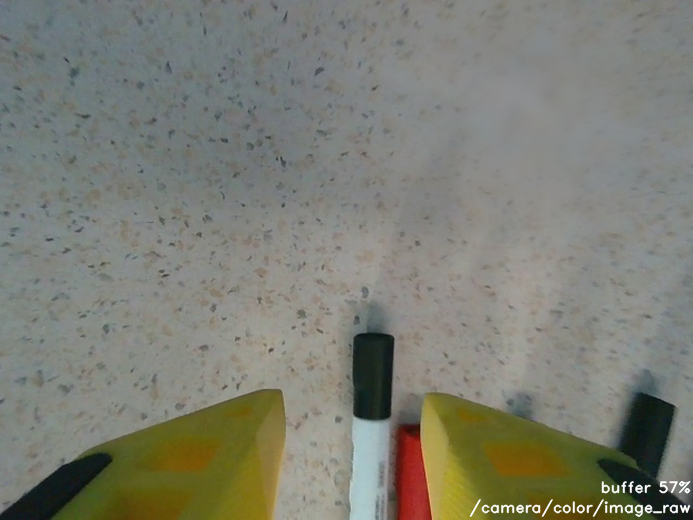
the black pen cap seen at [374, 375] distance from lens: 15.7 cm
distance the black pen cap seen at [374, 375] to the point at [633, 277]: 13.0 cm
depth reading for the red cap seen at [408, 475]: 16.0 cm
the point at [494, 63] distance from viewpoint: 18.3 cm
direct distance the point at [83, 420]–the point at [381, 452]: 11.1 cm
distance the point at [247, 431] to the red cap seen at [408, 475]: 11.1 cm
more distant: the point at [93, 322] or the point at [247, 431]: The point at [93, 322]
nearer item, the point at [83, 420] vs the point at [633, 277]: The point at [83, 420]
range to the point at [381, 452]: 15.7 cm
